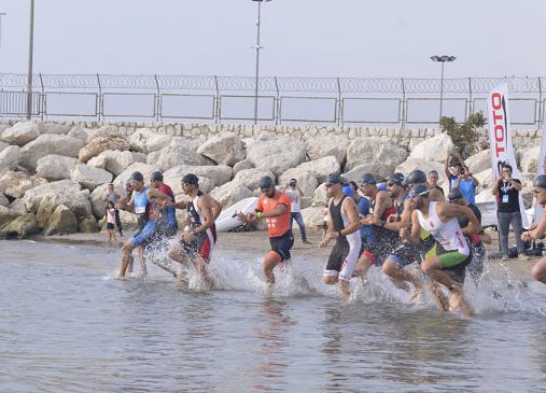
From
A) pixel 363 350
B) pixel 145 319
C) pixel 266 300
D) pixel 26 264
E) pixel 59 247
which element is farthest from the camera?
pixel 59 247

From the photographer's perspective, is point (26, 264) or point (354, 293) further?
point (26, 264)

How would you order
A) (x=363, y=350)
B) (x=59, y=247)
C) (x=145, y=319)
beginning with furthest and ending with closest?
(x=59, y=247)
(x=145, y=319)
(x=363, y=350)

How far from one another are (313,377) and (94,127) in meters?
30.4

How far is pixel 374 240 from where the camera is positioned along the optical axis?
1386cm

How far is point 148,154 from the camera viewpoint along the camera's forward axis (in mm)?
34410

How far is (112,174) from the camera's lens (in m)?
32.8

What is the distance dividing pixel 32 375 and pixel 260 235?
1759 centimetres

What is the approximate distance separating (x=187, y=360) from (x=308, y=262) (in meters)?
11.2

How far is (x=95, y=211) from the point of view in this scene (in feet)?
99.0

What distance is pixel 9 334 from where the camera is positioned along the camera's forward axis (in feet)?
34.4

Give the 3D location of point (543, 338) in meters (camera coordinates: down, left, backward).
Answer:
(1.31, -2.50, -10.69)

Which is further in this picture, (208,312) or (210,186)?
(210,186)

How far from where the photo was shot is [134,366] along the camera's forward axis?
8.59 meters

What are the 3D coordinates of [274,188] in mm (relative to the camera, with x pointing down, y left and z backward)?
(-92, -13, -14056)

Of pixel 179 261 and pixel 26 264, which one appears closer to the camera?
pixel 179 261

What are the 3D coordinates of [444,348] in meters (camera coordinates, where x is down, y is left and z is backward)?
(1.30, -1.47, -9.92)

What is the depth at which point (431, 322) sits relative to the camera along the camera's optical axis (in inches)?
467

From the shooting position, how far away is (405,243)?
12972 millimetres

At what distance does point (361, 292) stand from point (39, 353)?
563cm

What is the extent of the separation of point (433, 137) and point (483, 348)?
21982 millimetres

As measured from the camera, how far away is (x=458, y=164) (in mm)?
17215

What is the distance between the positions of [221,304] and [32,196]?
18.2 m
